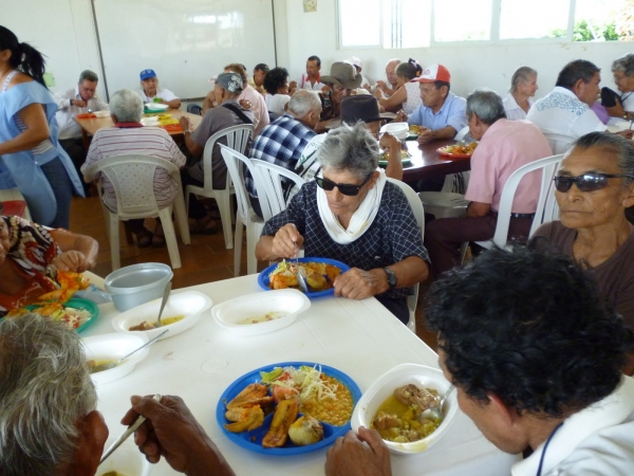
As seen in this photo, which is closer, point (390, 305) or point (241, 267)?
point (390, 305)

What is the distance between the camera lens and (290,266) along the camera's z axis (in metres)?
1.80

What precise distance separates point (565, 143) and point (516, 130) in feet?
2.88

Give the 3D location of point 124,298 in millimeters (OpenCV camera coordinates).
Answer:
(-619, 195, 1628)

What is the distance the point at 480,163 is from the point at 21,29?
7.02m

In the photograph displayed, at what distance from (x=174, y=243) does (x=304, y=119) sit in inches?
54.7

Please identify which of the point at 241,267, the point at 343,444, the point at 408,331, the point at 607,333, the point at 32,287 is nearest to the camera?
the point at 607,333

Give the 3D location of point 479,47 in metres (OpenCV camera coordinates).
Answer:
(1.84, -2.16, 5.74)

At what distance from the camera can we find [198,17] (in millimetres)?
8258

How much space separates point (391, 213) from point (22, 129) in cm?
210

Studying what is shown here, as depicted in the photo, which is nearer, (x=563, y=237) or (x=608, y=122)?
(x=563, y=237)

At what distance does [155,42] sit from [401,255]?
744 centimetres

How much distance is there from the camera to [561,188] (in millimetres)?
1794

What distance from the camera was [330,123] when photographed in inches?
187

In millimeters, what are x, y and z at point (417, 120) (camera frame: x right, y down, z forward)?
(959, -1120, 4820)

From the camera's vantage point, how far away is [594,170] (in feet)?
5.63

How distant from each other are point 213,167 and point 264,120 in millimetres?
1289

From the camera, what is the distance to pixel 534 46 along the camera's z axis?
514 cm

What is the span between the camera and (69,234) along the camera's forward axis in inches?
78.9

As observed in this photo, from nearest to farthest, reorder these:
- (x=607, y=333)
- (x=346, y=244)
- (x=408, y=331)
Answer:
(x=607, y=333) < (x=408, y=331) < (x=346, y=244)

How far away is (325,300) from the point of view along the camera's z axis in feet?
5.46

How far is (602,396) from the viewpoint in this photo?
83 centimetres

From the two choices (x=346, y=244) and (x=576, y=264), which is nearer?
(x=576, y=264)
